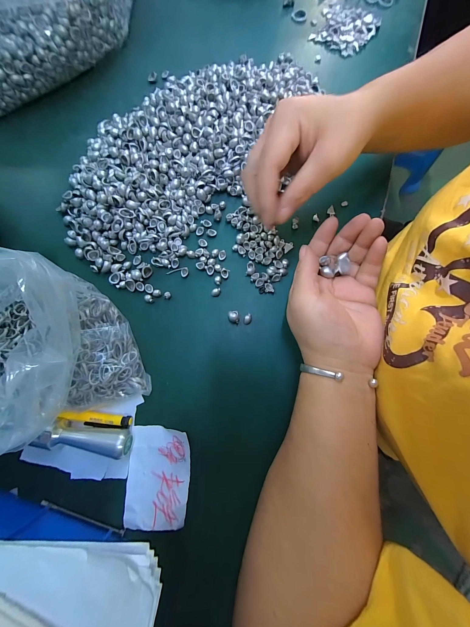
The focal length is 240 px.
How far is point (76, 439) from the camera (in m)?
0.194
